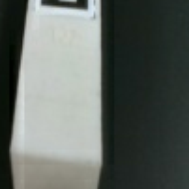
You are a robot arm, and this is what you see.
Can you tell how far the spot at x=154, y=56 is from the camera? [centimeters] It's roughly 16.0 centimeters from the lens.
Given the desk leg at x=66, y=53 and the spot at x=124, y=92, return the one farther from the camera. The spot at x=124, y=92 is more distant.
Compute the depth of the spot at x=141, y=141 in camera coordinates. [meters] Depth: 0.141 meters.
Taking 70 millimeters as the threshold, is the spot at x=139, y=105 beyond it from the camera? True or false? True
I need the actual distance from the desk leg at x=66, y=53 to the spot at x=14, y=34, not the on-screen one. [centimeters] Somewhere around 5.2 centimeters.
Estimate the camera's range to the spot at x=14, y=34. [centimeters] Looks like 15.2 centimeters.
